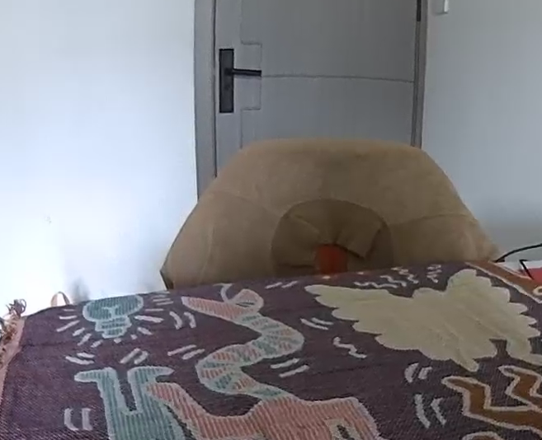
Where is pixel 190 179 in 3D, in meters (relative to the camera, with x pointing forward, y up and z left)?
(1.837, 0.152, 0.294)

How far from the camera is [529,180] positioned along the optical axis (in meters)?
1.33

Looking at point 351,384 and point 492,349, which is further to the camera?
point 492,349

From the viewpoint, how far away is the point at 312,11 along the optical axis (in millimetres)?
1758

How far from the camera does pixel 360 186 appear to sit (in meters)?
0.90

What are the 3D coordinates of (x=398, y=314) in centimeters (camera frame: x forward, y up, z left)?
(57.4, -10.9, -14.8)

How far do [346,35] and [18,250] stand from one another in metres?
1.45

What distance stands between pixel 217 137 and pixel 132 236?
475mm

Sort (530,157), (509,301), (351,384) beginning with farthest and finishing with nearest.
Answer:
(530,157)
(509,301)
(351,384)

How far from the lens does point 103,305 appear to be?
611 millimetres

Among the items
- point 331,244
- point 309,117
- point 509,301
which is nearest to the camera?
point 509,301

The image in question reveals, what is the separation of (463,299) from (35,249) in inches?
63.81

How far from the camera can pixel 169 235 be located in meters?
1.88

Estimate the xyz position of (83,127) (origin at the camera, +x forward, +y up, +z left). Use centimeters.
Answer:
(169.7, 34.3, 66.0)

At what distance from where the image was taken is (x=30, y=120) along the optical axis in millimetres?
1645

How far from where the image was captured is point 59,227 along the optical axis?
1772 millimetres

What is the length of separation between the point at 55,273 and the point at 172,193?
0.54 m

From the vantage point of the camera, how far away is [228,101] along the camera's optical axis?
1.79m

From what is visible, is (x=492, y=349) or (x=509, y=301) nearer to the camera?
(x=492, y=349)

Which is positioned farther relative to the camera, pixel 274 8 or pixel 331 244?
pixel 274 8

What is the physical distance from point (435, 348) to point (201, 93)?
145.2 cm

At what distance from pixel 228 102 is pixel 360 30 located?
560 mm

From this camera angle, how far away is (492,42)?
1.45 m
